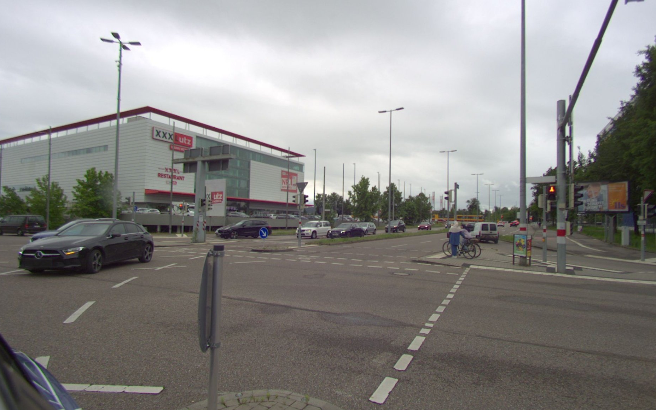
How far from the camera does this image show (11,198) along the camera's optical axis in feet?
181

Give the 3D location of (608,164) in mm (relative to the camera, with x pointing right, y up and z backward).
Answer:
(31356, 4350, -39684)

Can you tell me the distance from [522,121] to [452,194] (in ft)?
14.4

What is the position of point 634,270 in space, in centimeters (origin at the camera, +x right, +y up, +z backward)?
(1292, -270, -1499)

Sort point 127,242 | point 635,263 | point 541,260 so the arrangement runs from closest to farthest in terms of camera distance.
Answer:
point 127,242 → point 541,260 → point 635,263

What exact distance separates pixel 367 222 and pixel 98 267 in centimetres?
6365

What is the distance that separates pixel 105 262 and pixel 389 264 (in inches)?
379

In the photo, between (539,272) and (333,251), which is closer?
(539,272)

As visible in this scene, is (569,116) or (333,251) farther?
(333,251)

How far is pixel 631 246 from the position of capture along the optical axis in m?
26.2

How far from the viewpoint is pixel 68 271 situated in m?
10.0

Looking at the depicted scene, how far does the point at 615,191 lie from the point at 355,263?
2864 centimetres

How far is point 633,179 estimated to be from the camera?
36169 mm

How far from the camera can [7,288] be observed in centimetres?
737

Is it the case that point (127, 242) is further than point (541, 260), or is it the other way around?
point (541, 260)

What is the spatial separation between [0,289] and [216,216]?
33812 millimetres

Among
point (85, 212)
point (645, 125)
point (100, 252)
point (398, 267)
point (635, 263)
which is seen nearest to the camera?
point (100, 252)

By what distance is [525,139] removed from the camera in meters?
14.8

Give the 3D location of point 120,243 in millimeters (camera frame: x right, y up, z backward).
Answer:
(-6426, -1156, -10870)

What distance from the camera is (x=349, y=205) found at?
7203cm

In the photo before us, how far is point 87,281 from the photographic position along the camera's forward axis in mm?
8452

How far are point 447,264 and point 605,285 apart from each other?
4.82 metres

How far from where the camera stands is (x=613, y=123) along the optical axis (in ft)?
145
